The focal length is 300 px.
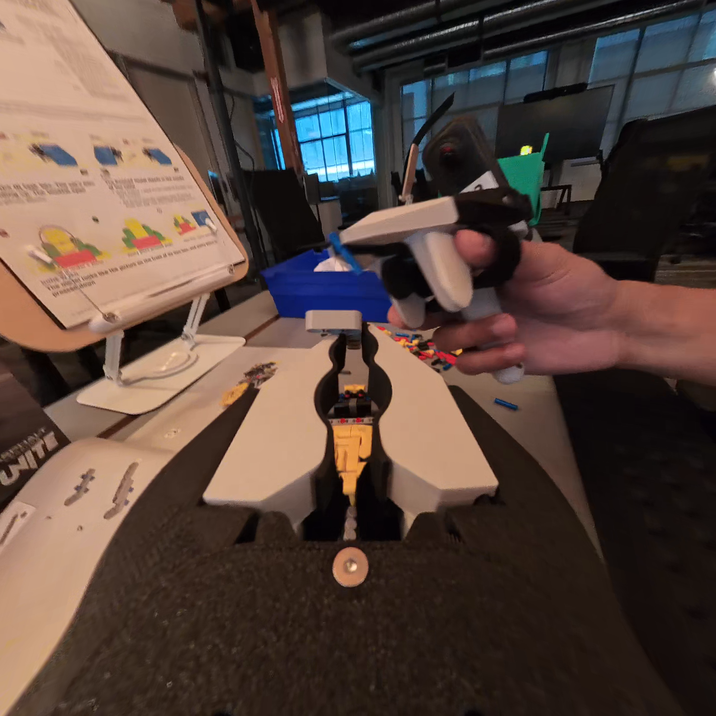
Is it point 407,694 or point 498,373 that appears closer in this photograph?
point 407,694

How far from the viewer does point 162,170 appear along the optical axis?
0.448m

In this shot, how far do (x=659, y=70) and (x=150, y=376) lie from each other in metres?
8.143

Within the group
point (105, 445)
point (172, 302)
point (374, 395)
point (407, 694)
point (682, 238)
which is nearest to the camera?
point (407, 694)

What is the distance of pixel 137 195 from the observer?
1.343ft

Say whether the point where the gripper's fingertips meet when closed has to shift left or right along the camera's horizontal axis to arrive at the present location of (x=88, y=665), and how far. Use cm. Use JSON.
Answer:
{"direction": "left", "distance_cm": 3.8}

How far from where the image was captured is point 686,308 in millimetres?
187

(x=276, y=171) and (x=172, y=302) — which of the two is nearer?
(x=172, y=302)

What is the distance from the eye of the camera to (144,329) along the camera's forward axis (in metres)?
2.382

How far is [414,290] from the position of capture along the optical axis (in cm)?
19.4

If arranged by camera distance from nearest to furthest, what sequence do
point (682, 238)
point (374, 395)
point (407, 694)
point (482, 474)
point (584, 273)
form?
1. point (407, 694)
2. point (482, 474)
3. point (374, 395)
4. point (584, 273)
5. point (682, 238)

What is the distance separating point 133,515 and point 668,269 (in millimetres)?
3946

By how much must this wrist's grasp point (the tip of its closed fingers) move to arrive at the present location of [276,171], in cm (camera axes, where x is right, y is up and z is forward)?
(-40.7, 91.8, 134.8)

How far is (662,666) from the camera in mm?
144

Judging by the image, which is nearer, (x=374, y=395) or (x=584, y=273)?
(x=374, y=395)

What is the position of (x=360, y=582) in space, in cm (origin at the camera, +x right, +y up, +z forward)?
(0.0, -3.8, 5.1)

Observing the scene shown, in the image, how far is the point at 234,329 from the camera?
0.631m

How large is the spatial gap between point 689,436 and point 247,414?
349mm

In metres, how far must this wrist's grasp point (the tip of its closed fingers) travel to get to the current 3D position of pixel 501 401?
0.249

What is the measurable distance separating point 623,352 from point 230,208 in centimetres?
515.5

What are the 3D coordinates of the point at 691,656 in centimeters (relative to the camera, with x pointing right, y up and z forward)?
(15.8, -14.1, 14.2)

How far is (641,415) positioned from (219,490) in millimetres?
356

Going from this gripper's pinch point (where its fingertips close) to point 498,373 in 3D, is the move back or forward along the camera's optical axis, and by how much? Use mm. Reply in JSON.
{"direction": "forward", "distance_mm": 60}

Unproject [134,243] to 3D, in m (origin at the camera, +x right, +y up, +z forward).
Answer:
(-0.290, 0.149, 0.390)

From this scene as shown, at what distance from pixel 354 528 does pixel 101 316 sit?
13.63 inches

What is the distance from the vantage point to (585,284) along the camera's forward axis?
0.178 metres

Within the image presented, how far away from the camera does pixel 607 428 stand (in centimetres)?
26.7
